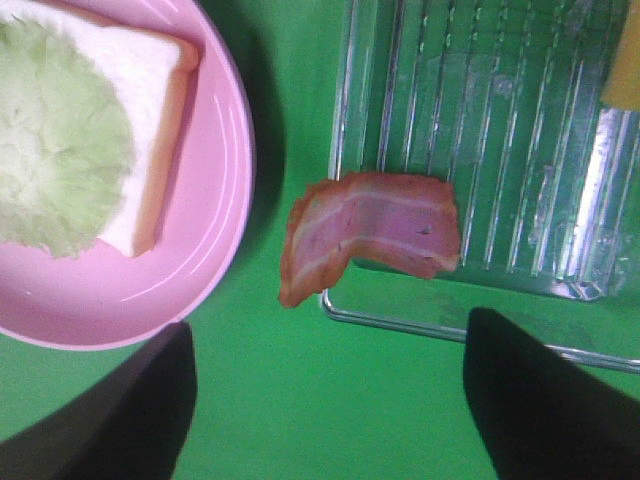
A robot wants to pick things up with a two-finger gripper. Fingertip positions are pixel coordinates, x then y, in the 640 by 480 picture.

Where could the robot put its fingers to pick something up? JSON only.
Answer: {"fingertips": [[297, 314], [355, 147]]}

